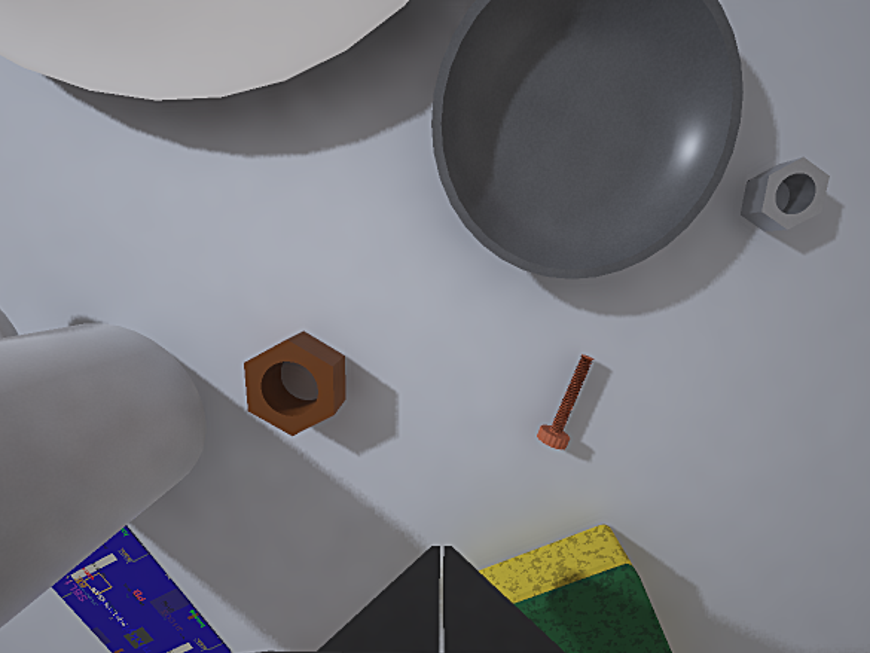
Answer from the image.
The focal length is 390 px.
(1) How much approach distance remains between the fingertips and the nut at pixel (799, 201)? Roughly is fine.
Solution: The gripper's remaining advance to be level with the nut at pixel (799, 201) is 4 centimetres.
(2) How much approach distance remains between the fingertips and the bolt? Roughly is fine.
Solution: The gripper's remaining advance to be level with the bolt is 5 centimetres.
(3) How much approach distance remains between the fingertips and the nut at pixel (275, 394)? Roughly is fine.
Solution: The gripper's remaining advance to be level with the nut at pixel (275, 394) is 5 centimetres.
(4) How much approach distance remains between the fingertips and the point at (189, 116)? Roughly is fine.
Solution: The gripper's remaining advance to be level with the point at (189, 116) is 5 centimetres.
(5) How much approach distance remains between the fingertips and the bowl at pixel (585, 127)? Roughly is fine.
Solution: The gripper's remaining advance to be level with the bowl at pixel (585, 127) is 4 centimetres.
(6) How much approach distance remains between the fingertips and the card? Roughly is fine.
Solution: The gripper's remaining advance to be level with the card is 6 centimetres.
